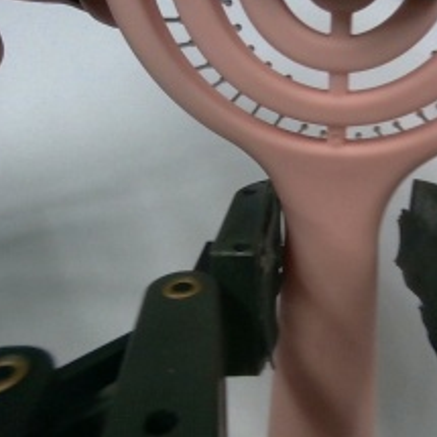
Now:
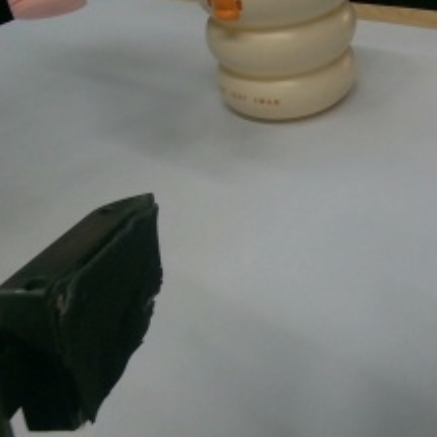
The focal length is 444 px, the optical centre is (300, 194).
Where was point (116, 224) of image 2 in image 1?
on the gripper
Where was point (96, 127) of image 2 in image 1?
hidden
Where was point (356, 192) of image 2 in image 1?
out of view
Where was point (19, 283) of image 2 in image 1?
on the gripper
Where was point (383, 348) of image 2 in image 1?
out of view
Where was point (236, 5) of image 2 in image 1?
out of view
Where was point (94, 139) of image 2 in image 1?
hidden
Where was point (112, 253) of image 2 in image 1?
on the gripper
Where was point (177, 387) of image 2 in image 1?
out of view
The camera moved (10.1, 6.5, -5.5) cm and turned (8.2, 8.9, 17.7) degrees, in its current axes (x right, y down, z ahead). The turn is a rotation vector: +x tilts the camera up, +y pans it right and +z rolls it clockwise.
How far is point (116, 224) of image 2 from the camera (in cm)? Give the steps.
Match in image 1: it moves with the camera, so can't triangulate
Depth by eye: about 7.8 cm
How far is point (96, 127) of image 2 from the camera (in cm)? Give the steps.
Match in image 1: hidden, so can't triangulate
Depth by eye: about 32.8 cm
